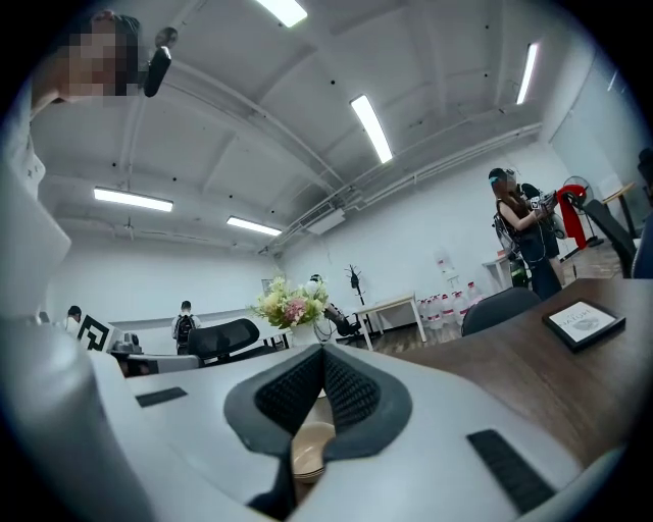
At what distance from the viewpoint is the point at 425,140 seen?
6.153 ft

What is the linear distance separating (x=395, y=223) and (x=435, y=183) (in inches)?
48.31

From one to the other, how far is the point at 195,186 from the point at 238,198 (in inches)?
32.16

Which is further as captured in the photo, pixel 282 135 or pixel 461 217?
pixel 461 217

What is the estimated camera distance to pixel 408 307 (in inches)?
111.79

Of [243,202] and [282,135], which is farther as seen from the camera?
[243,202]

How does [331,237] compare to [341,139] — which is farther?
[331,237]

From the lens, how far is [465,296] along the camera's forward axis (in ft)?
6.247

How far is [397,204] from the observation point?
2.976m

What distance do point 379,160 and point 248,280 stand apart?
4.156 meters

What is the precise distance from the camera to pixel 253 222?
2.578 meters

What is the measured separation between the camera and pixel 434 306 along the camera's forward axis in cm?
225.8

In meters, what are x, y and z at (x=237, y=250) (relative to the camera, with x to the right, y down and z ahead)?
(-2.326, -0.457, 3.704)

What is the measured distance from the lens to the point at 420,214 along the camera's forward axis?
271.4 centimetres

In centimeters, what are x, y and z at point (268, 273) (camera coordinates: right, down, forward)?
(-162.7, 17.2, 422.9)

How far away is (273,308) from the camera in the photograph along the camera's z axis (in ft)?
1.375

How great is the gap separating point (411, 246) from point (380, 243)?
65.2 centimetres
